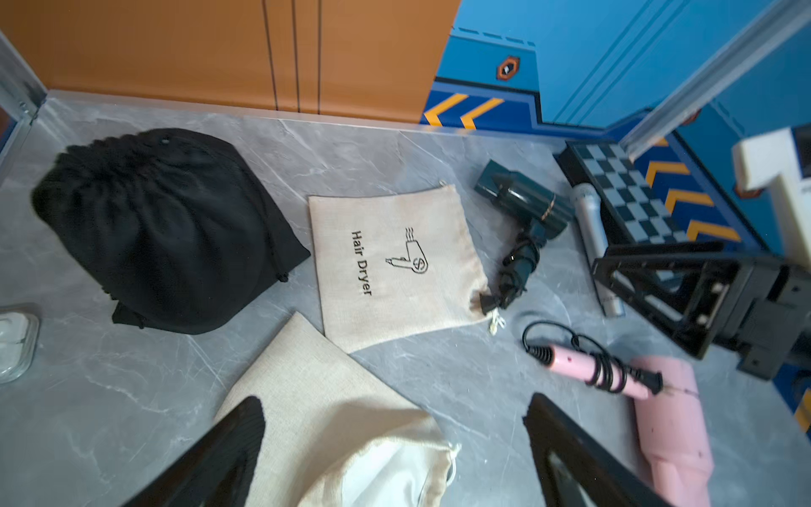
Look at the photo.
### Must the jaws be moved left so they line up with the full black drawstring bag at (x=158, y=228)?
Yes.

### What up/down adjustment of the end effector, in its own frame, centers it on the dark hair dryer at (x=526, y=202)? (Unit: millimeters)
Down by 57 millimeters.

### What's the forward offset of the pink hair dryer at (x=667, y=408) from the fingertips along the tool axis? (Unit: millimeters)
169 millimeters.

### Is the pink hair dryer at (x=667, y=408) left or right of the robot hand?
Right.

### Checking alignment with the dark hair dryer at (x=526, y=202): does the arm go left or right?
Right.

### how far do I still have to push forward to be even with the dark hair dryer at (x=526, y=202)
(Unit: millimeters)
381 millimeters.

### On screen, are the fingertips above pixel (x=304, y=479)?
Yes.

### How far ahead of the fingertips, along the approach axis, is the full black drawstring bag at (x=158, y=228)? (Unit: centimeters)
10.4 centimeters.

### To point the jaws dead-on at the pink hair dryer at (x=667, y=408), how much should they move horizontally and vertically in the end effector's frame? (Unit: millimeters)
Right by 336 millimeters; down by 237 millimeters.

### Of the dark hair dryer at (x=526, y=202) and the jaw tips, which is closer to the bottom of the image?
The jaw tips.

